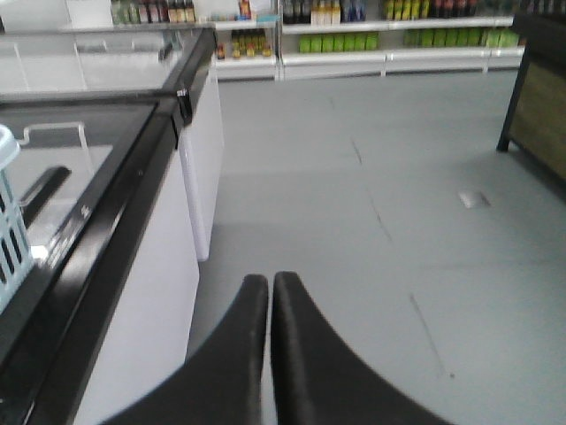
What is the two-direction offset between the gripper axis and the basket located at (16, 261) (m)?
0.242 left, then 0.145 down
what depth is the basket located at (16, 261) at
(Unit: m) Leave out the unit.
0.423
